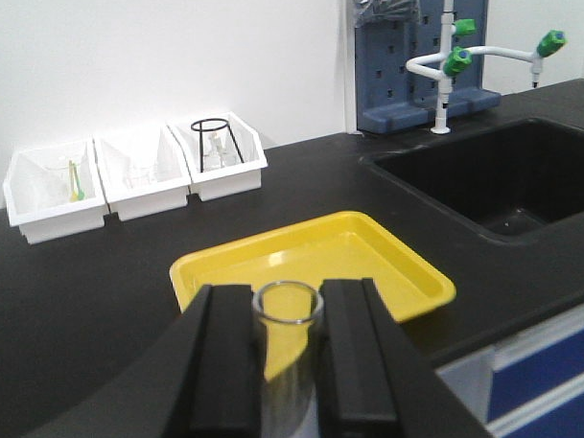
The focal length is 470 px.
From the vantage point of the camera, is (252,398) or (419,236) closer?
(252,398)

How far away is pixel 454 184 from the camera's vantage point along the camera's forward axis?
48.07 inches

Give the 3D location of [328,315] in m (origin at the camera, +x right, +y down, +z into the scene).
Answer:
(0.008, 0.022, 0.110)

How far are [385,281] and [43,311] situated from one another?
1.632ft

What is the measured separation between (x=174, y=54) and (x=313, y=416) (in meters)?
1.042

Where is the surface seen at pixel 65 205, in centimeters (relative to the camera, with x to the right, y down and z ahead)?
(-40.7, -2.4, 85.0)

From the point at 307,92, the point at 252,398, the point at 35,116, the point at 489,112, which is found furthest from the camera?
the point at 489,112

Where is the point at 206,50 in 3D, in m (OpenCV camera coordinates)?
(-0.192, -0.382, 1.054)

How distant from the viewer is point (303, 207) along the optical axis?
0.910 meters

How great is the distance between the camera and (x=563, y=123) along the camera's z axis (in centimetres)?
119.2

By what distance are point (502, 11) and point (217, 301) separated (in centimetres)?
147.5

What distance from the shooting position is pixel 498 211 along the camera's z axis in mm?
1321

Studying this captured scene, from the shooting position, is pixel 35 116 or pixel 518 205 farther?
pixel 518 205

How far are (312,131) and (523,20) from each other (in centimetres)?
71.1

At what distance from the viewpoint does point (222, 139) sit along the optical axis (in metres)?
1.022

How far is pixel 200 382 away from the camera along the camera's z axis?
0.092 meters

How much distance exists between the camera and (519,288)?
2.146 feet

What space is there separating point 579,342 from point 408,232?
0.975 feet

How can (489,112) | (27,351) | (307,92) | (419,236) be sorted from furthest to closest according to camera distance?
(489,112)
(307,92)
(419,236)
(27,351)

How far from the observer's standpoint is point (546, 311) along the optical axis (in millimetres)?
620

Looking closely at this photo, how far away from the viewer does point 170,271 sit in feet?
2.303

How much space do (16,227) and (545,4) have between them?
1.497m

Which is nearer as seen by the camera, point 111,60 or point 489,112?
point 111,60
